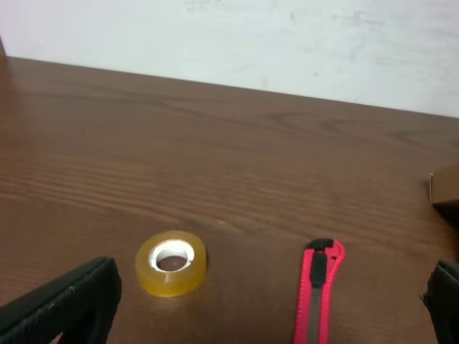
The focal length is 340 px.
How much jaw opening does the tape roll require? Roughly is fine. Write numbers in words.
six centimetres
